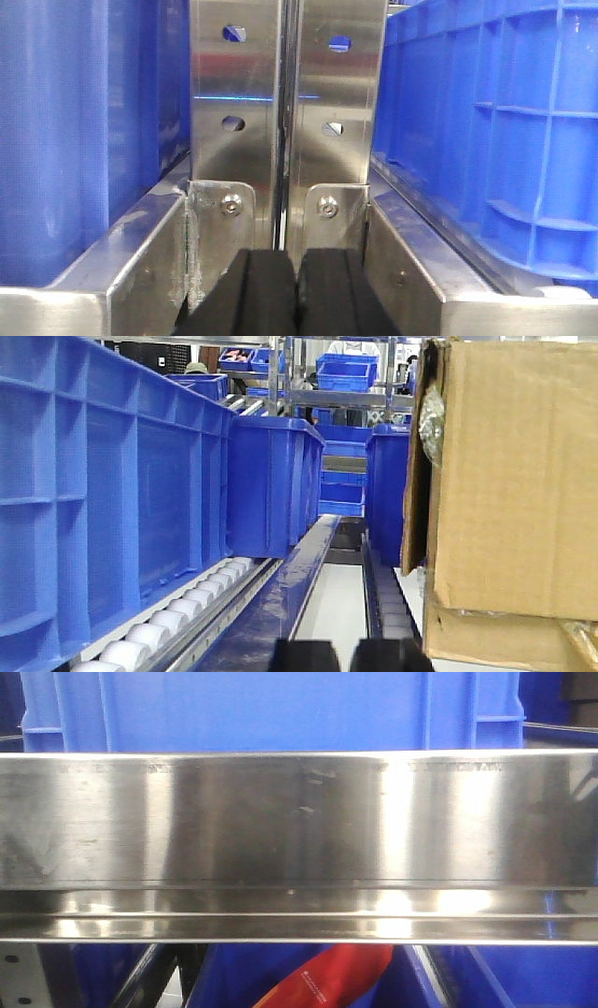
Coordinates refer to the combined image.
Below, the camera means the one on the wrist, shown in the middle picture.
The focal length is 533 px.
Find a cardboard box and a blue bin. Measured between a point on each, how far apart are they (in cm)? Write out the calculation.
Cardboard box: pixel (550, 475), depth ≈ 30.3 cm
Blue bin: pixel (97, 496), depth ≈ 32.0 cm
Gap across the image ≈ 26.3 cm
Depth gap = 32.0 - 30.3 = 1.7 cm
Straight-line distance = √(gap across the image² + depth gap²) = √(26.3² + 1.7²) = 26.4 cm
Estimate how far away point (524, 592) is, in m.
0.310
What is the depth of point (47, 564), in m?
0.269
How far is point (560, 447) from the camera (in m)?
0.302
